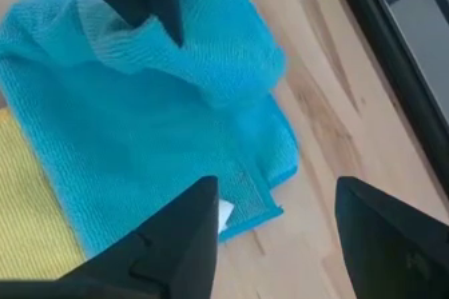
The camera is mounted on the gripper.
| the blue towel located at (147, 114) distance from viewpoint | 10.9 inches |
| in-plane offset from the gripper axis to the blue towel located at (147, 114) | Left 2.7 inches; down 1.6 inches |
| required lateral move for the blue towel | Left |
